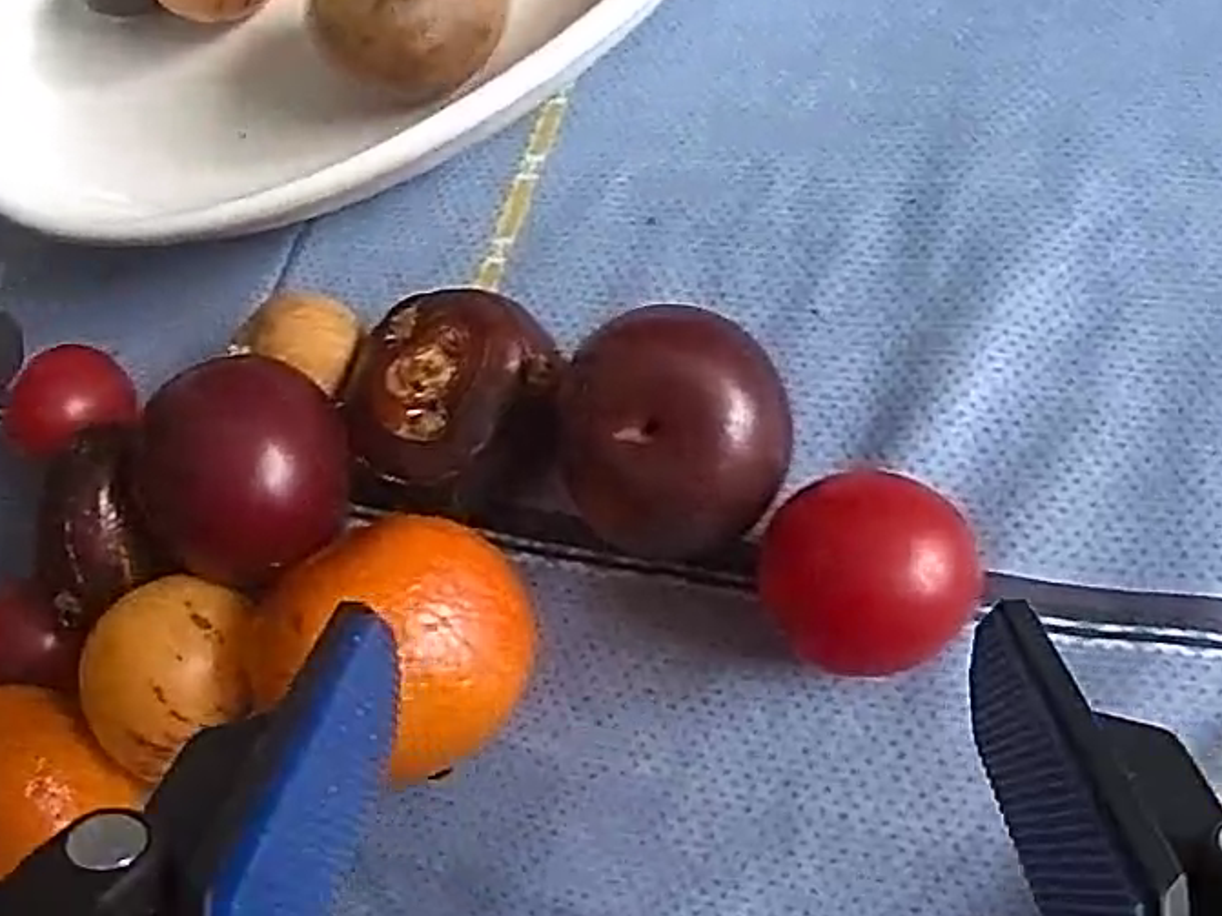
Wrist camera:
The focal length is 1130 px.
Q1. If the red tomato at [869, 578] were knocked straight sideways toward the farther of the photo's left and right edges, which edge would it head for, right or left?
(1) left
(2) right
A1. (1) left

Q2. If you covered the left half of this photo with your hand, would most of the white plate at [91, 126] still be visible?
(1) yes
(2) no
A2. (2) no

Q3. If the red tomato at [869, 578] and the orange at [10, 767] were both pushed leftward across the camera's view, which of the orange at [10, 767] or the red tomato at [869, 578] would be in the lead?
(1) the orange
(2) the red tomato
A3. (1) the orange

